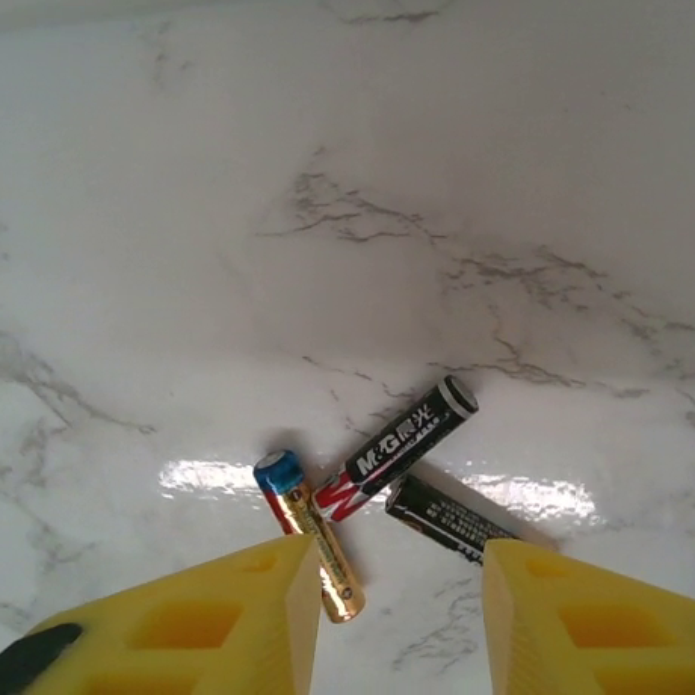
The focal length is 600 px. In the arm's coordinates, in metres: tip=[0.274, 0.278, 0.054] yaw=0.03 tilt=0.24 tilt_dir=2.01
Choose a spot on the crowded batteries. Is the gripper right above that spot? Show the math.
Crowded batteries: pixel (396, 455)
Spot straight below the gripper: (419, 468)
Offset right in the picture ≈ -0.005 m
Offset up in the picture ≈ 0.004 m
Picture right, in the arm's axes = (cos(yaw), sin(yaw)) = (cos(0.03), sin(0.03)) = (1.000, 0.030)
Picture up, in the arm's axes = (-sin(yaw), cos(yaw)) = (-0.030, 1.000)
Move = offset right · picture right + offset up · picture up = -0.005 · (1.000, 0.030) + 0.004 · (-0.030, 1.000) = (-0.005, 0.004) m
Target = tip + move = (0.274, 0.278) + (-0.005, 0.004) = (0.269, 0.282) m
Distance to move = √((-0.005)² + 0.004²) = 0.006 m
Lined up (within 0.02 m)? 0.006 < 0.02, so yes
